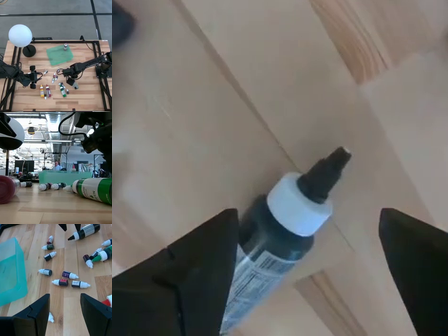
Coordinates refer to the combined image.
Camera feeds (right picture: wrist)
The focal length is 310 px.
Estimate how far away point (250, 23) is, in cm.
13.0
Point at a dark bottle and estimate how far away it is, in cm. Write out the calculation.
Position in the image: (278, 231)
Edges: (247, 210), (302, 258)
Span in the image = √((302 − 247)² + (258 − 210)²) = 73 px
True span ≈ 3.3 cm
Depth = focal length × true span / span in the image = 310 × 3.3 / 73 = 14.0 cm
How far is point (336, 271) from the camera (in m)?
0.176
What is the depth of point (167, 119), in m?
0.152
